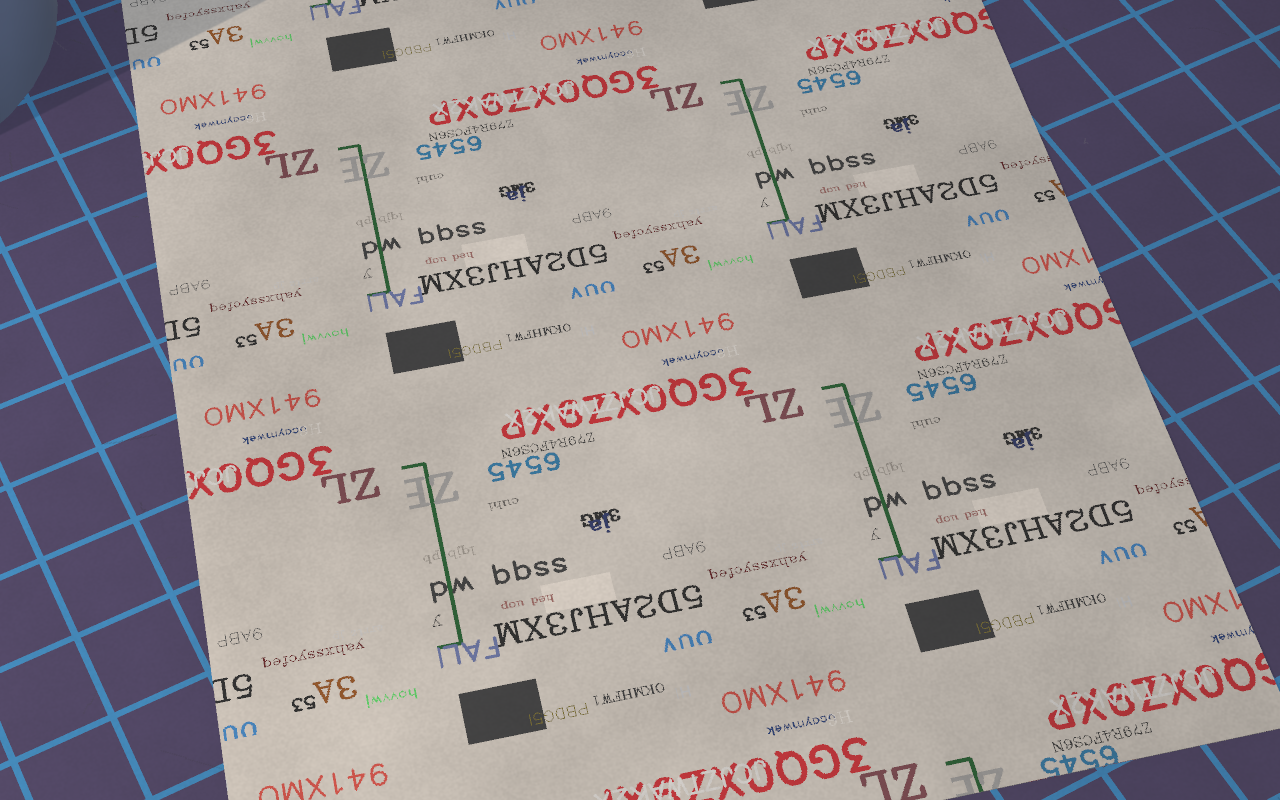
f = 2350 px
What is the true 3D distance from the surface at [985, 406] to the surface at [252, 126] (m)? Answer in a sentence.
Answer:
That's roughly 0.189 meters.
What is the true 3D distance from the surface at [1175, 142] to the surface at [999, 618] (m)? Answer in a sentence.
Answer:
That's roughly 0.141 meters.
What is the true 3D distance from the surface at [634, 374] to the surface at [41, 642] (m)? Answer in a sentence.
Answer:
That's roughly 0.139 meters.
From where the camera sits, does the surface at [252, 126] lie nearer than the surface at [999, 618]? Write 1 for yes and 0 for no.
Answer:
0
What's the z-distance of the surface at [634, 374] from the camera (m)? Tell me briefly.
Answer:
Somewhere near 0.521 meters.
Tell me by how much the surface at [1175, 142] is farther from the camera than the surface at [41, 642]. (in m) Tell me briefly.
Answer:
0.076 meters farther.
